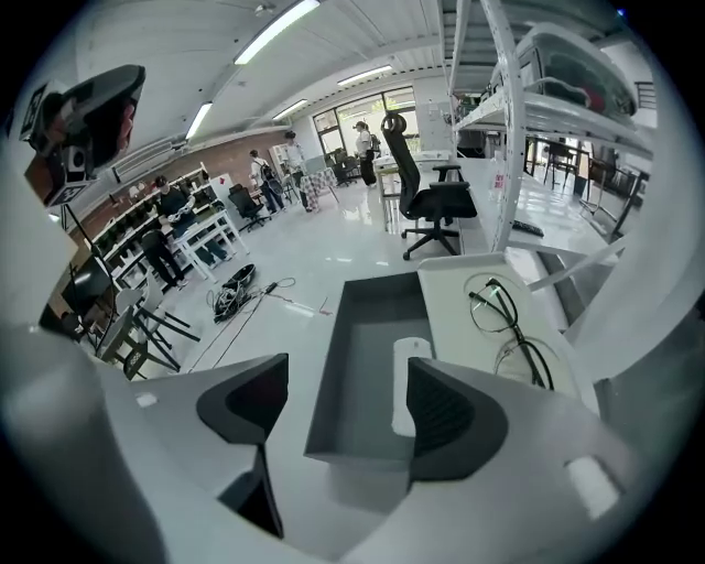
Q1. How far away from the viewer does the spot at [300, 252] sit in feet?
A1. About 6.8 feet.

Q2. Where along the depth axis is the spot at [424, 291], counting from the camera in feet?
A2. About 0.7 feet.

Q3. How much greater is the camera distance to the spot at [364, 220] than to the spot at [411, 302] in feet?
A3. About 6.7 feet.

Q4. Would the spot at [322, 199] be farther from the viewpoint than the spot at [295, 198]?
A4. Nope.

